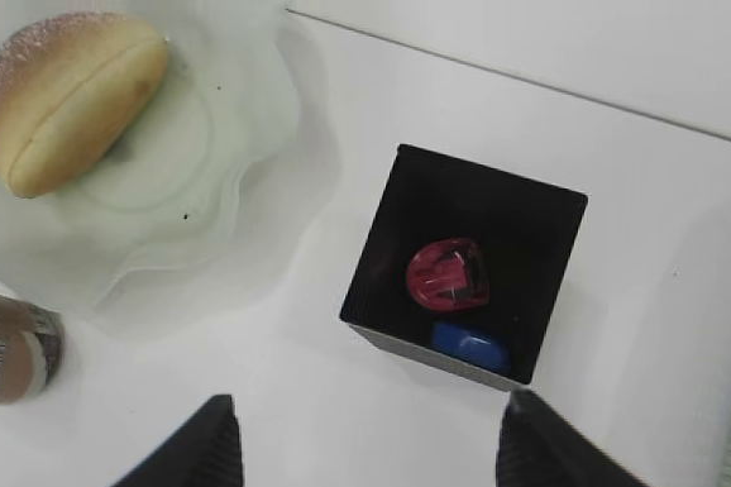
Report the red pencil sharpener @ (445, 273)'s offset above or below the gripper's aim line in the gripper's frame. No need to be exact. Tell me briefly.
Move the gripper 2 inches down.
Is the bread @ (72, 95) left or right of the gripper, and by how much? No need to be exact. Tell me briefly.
Roughly 6 inches to the left.
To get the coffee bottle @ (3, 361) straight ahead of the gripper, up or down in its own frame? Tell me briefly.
Move the gripper down.
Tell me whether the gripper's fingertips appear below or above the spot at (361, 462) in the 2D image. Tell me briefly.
The gripper's fingertips appear above the spot at (361, 462) in the 2D image.
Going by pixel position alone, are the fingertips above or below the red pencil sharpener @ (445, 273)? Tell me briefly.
The fingertips appear below the red pencil sharpener @ (445, 273) in the 2D image.
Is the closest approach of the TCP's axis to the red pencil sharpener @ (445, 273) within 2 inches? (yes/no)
no
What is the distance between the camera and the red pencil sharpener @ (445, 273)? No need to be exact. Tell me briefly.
12 inches or so.
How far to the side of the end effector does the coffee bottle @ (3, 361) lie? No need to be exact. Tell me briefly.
Estimate: 7 inches to the left.
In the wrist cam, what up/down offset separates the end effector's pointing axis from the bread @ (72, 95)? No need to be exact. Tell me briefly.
Nudge it 1 inch up.
